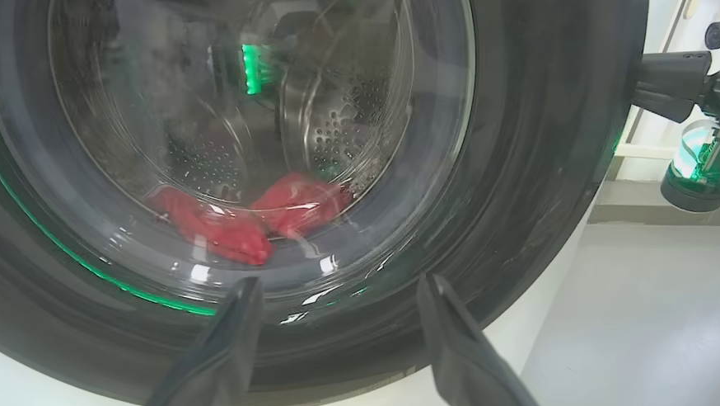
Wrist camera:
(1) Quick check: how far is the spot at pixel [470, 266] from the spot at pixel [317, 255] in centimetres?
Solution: 12.5cm
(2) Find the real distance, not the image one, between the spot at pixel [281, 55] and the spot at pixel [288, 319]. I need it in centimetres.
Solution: 20.0cm
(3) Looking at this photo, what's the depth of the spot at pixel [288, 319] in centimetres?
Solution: 31.3cm
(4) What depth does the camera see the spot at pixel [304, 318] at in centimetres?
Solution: 31.3cm
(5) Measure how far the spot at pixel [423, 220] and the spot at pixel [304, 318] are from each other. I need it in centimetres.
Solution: 12.1cm
